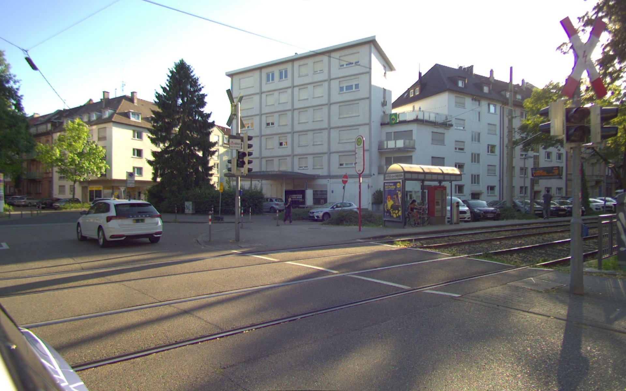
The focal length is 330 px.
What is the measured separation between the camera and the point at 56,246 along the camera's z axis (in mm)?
10725

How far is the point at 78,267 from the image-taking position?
716cm

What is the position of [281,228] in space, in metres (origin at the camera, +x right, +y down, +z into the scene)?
(-1.36, 1.74, 16.94)

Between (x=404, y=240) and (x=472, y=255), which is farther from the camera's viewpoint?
(x=404, y=240)

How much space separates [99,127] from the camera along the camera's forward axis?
4915 cm

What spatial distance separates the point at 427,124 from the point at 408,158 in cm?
452

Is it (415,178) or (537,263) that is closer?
(537,263)

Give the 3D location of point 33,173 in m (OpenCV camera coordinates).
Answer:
(-48.53, -3.61, 57.38)

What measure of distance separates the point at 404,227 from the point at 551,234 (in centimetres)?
645

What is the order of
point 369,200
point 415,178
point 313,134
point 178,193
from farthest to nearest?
1. point 313,134
2. point 369,200
3. point 178,193
4. point 415,178

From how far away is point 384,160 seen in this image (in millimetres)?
40141

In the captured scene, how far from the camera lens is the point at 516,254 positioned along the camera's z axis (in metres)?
9.58

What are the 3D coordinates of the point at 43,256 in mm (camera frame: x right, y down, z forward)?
(-6853, 1577, 8432)

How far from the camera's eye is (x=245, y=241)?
11.3m

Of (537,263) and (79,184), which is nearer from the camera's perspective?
(537,263)

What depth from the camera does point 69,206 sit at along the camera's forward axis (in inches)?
1604

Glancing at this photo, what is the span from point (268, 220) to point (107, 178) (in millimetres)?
35302

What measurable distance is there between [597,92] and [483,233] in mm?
10640

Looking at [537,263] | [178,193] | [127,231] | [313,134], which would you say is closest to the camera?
[537,263]

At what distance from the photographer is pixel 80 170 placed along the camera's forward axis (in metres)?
42.5

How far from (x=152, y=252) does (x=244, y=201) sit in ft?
64.9

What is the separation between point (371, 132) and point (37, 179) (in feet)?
191

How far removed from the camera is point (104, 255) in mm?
8748
